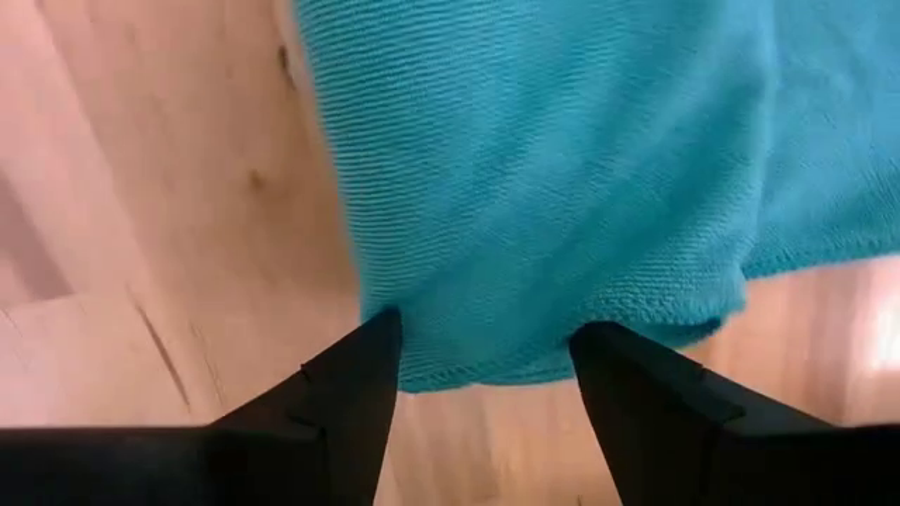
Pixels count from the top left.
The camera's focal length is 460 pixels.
How far does the teal cloth seen at x=611, y=155 sit to either side of the jaws?
a) 25mm left
b) 25mm right
-> b) 25mm right
In the picture from the camera on the wrist, what's the up/down difference between the teal cloth seen at x=611, y=155 and the gripper's direction line?
a) 41mm down
b) 41mm up
-> b) 41mm up
